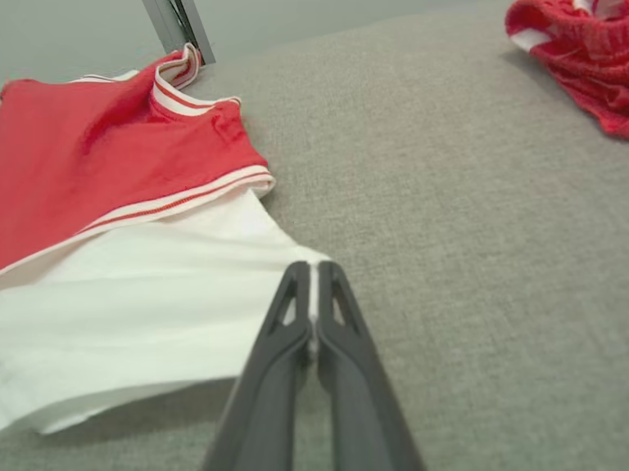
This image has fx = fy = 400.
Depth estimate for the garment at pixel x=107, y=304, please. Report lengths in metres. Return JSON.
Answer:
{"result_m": 0.140}
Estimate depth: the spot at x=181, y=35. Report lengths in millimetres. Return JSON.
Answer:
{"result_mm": 656}
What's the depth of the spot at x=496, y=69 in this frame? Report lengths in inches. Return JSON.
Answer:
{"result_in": 9.5}
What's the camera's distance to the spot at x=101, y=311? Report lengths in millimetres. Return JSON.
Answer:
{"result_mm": 139}
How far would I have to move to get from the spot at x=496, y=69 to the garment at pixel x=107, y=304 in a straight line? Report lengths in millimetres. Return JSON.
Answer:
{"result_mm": 240}
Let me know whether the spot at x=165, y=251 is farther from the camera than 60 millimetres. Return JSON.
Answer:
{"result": true}
